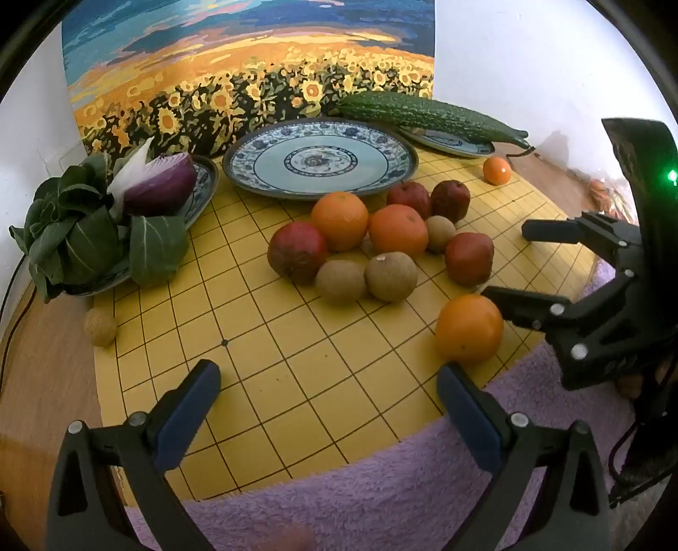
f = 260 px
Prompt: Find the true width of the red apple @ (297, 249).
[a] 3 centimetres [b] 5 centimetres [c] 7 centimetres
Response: a

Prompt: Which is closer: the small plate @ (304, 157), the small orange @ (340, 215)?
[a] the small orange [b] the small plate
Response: a

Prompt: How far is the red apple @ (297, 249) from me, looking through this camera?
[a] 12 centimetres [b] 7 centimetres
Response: a

